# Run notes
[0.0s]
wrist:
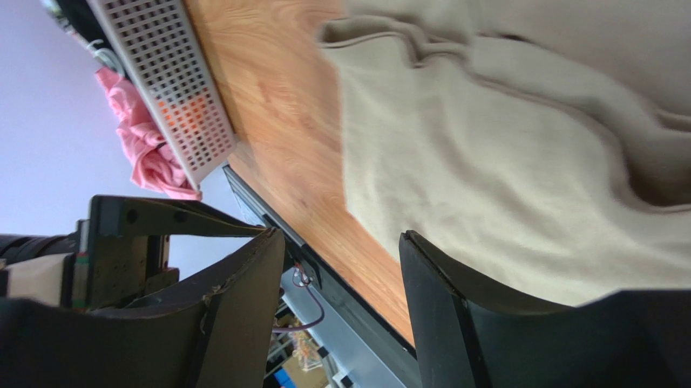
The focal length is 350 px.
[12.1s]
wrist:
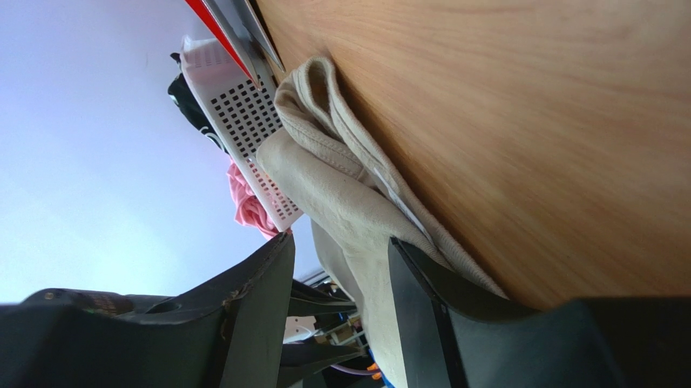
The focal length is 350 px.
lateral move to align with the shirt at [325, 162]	Left 0.8 cm.
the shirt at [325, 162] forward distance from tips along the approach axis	4.4 cm.
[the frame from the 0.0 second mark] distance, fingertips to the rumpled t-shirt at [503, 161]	10.2 cm.
